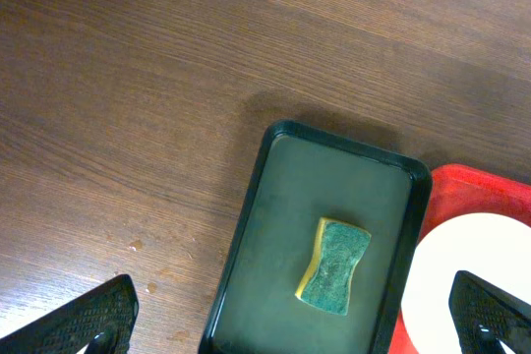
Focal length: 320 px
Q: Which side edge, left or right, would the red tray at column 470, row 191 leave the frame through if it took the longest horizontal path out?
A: left
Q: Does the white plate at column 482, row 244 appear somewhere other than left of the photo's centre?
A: yes
